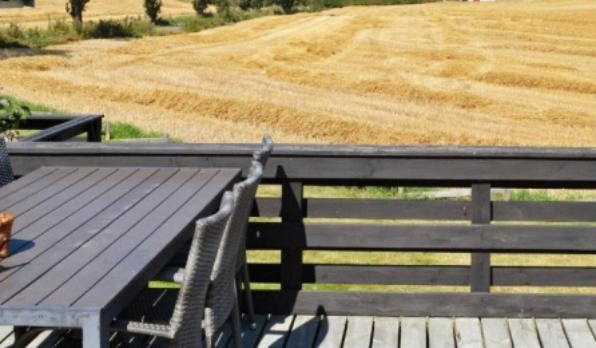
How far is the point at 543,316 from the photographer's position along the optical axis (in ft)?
19.0

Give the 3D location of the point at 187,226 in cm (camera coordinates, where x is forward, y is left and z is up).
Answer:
(436, 39, -18)

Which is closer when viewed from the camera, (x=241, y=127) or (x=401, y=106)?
(x=241, y=127)

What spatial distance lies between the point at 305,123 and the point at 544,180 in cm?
1552

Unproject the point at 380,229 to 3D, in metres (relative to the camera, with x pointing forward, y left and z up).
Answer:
(5.74, -0.38, -0.25)

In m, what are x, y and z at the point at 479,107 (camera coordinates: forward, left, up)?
(24.81, -3.58, 1.31)

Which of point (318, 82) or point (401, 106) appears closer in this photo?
point (401, 106)

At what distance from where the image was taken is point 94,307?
3285mm

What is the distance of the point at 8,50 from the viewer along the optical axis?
3976cm

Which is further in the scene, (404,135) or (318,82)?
(318,82)

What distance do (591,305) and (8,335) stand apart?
8.68ft

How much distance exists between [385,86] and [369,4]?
47873mm

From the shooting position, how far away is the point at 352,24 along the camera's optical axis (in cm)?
4893

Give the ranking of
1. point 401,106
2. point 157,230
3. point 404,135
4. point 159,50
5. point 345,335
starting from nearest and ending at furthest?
point 157,230 < point 345,335 < point 404,135 < point 401,106 < point 159,50

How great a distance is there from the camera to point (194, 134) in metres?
18.3

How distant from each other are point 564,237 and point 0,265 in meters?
2.88

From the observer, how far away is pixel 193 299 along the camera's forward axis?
3.71 m

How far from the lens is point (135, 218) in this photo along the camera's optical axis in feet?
14.8

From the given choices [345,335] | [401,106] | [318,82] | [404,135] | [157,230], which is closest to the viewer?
[157,230]

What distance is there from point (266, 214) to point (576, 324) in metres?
1.51

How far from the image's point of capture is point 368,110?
2357 cm

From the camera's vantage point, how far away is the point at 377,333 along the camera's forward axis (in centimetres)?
552

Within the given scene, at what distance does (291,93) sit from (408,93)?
8.35ft
